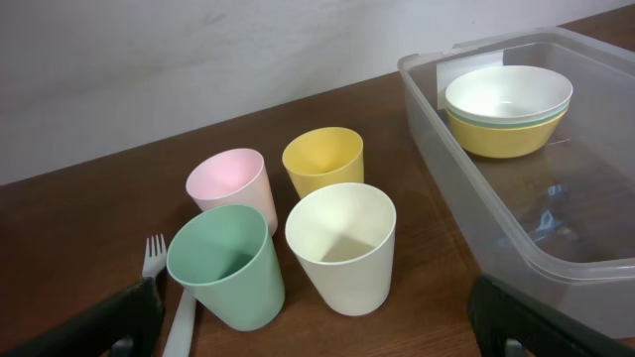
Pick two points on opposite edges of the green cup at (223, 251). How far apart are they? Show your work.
Real span ≈ 10.1 cm
Endpoints: (190, 221), (282, 304)
Apparent span = sqrt((282 - 190)^2 + (304 - 221)^2) = 124 px
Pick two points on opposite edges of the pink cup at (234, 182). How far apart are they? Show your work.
Real span ≈ 8.0 cm
Endpoints: (195, 169), (271, 195)
Apparent span = sqrt((271 - 195)^2 + (195 - 169)^2) = 80 px
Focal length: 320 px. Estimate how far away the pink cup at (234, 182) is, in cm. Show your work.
Distance = focal length * real span / apparent span = 320 * 8.0 / 80 = 32.0 cm
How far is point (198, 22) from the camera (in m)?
0.507
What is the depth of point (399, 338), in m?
0.234
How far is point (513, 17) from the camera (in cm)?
59.1
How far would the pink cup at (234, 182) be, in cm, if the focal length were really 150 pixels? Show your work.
Distance = focal length * real span / apparent span = 150 * 8.0 / 80 = 15.0 cm
